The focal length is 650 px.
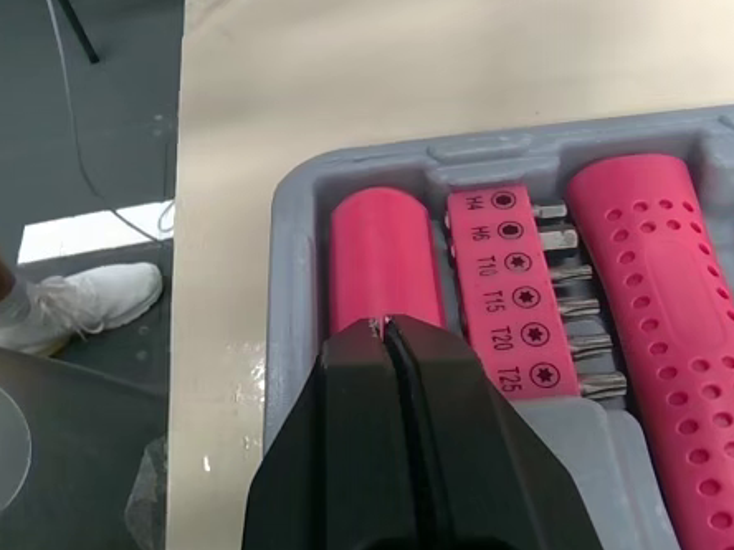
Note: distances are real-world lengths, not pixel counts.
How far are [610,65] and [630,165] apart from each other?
0.05 meters

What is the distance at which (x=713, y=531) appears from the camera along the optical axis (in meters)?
0.10

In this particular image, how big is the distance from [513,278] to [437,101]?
0.198 feet

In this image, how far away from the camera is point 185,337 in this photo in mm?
130

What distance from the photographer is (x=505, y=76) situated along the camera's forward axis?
16.5 cm

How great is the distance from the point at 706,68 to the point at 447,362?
0.12 metres

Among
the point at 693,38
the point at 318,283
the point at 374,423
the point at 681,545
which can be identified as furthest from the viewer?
the point at 693,38

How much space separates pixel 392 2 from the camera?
0.611ft

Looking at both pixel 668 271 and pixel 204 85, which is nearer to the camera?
pixel 668 271

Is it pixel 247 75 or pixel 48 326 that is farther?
pixel 48 326

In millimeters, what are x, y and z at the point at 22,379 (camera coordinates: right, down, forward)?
(-116, 35, 209)

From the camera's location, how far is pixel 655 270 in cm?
11.7

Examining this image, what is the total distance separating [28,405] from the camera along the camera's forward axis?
20.5cm

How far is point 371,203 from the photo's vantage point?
0.13 meters

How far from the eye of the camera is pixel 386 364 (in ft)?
0.25

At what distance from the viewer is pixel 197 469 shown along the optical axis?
115mm

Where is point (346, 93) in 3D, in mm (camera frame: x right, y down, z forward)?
(-5, -47, 167)

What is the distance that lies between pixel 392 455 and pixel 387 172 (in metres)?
0.08

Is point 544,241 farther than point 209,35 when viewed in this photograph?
No

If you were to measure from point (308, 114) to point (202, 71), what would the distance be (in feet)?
0.12

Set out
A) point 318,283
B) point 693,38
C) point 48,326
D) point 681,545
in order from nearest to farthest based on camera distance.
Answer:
point 681,545 → point 318,283 → point 693,38 → point 48,326

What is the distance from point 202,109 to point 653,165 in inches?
4.29

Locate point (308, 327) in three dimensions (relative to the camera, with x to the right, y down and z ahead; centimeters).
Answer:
(-1.0, 0.9, 11.2)
